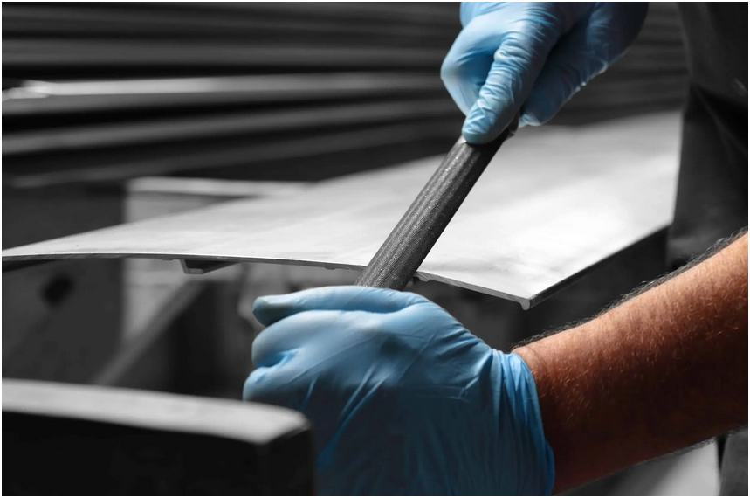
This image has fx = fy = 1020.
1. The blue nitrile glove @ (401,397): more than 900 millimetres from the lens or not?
nope
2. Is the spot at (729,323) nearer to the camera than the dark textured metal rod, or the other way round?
the spot at (729,323)
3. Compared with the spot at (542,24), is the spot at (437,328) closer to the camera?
yep
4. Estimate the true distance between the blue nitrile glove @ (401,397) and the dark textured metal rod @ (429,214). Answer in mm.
roughly 136 millimetres
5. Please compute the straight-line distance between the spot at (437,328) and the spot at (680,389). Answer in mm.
roughly 119 millimetres
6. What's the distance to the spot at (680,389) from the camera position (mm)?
roughly 476 millimetres
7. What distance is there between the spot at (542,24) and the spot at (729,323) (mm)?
roughly 305 millimetres
